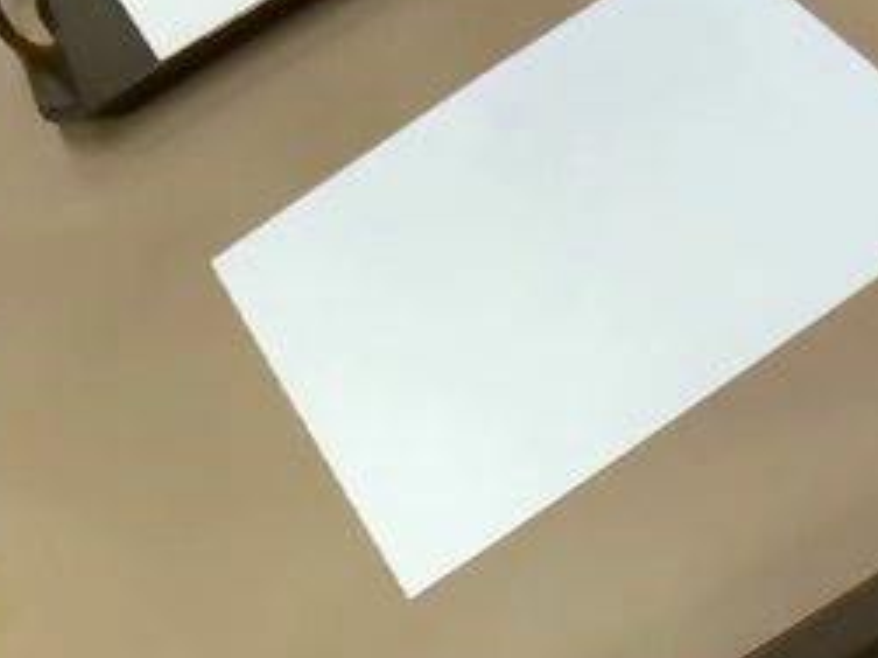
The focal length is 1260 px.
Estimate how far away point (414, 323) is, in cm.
53.8
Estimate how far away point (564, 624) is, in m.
0.46
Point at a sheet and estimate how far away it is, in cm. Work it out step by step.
Position in the image: (669, 183)
Edges: (311, 429), (858, 56)
Span in the image = √((858 − 311)² + (429 − 56)²) = 662 px
True span ≈ 29.3 cm
Distance from the camera = focal length × true span / span in the image = 1260 × 29.3 / 662 = 55.8 cm
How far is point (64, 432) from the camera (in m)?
0.57
